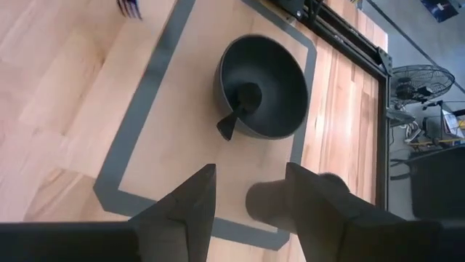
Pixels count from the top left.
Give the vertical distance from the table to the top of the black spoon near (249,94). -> It reaches 5.0 centimetres.
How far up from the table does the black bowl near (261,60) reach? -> It stands 7.4 centimetres high.
